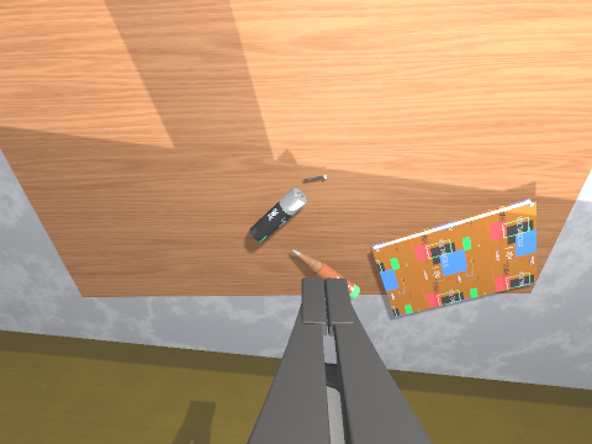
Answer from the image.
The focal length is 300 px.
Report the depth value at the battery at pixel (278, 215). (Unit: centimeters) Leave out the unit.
31.4
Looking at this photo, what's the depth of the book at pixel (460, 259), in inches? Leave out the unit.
13.8
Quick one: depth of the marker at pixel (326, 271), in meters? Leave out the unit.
0.357
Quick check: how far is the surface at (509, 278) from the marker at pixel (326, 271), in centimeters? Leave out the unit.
22.3
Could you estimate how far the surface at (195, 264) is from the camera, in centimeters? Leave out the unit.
37.8
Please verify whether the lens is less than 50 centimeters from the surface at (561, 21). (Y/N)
Y
